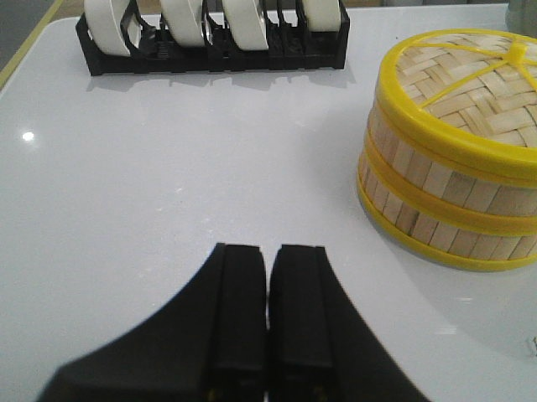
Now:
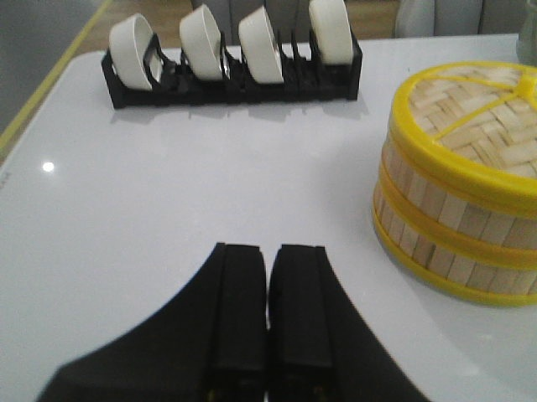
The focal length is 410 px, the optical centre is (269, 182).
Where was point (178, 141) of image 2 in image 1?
[159, 109]
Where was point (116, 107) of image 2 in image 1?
[92, 74]
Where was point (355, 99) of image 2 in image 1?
[341, 67]
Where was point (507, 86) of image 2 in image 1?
[496, 53]
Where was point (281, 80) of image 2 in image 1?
[266, 47]
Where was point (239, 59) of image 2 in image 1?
[222, 25]
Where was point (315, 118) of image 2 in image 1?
[301, 87]
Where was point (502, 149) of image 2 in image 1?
[489, 117]
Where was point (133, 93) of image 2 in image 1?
[111, 59]
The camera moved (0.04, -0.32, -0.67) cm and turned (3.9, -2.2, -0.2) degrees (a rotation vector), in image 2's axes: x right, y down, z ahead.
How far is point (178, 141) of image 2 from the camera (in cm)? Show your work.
In image 1: (159, 109)
Lens distortion: small
Corrected for the turn = (159, 109) rotated by (-3.9, 2.2, 0.2) degrees = (177, 138)
Parallax in y = 138 − 141 = -3 px, too small to triangulate
Estimated depth ≈ 61.3 cm
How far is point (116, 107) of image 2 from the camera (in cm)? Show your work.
In image 1: (92, 74)
Lens distortion: small
Corrected for the turn = (92, 74) rotated by (-3.9, 2.2, 0.2) degrees = (113, 104)
Parallax in x = 113 − 116 = -3 px, too small to triangulate
Estimated depth ≈ 67.8 cm
